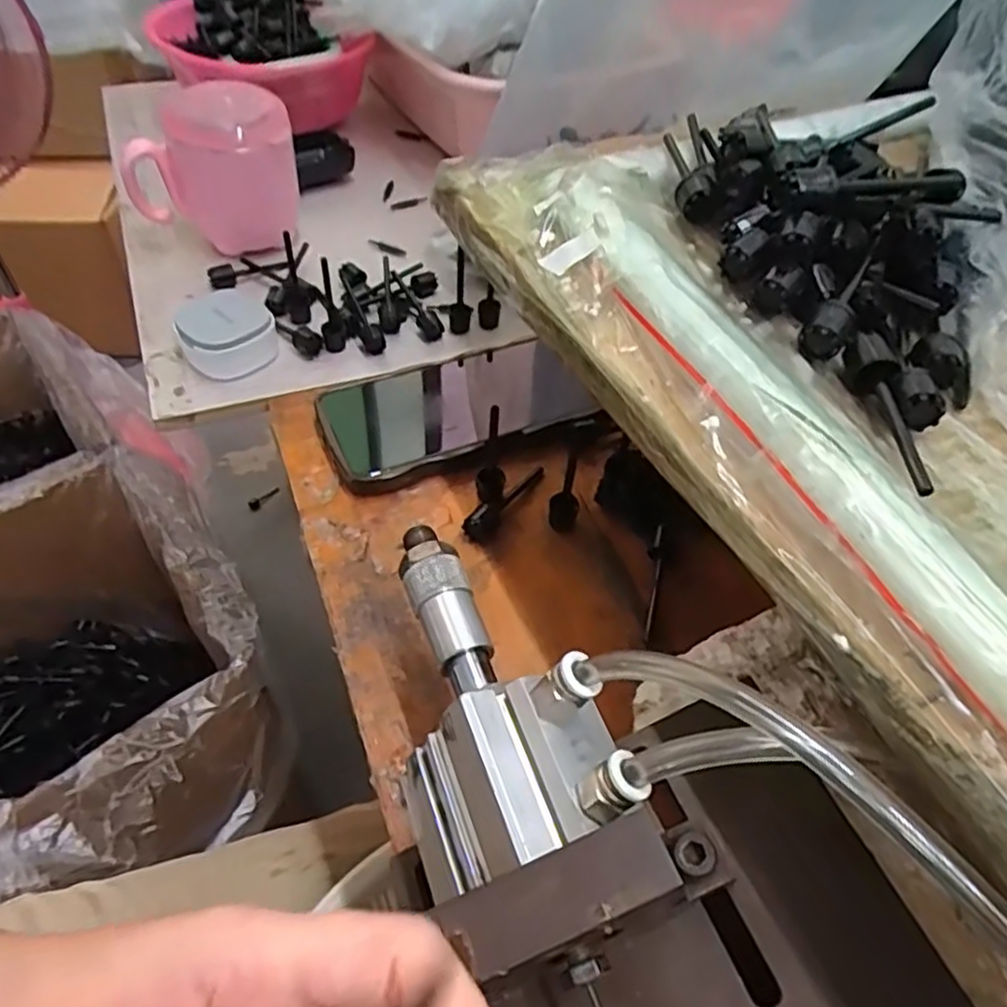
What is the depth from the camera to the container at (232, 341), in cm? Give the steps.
Edges: (175, 334), (277, 334)
Actual size across the view ≈ 6.3 cm
Size in pixels = 277 − 175 = 102 px
Focal length ≈ 720 px
Distance = focal length × actual size / size in pixels = 720 × 6.3 / 102 = 44.5 cm
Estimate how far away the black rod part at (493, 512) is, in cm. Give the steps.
Edges: (540, 466), (468, 541)
Actual size across the view ≈ 5.5 cm
Size in pixels = √((540 − 468)² + (541 − 466)²) = 104 px
Distance = focal length × actual size / size in pixels = 720 × 5.5 / 104 = 38.1 cm
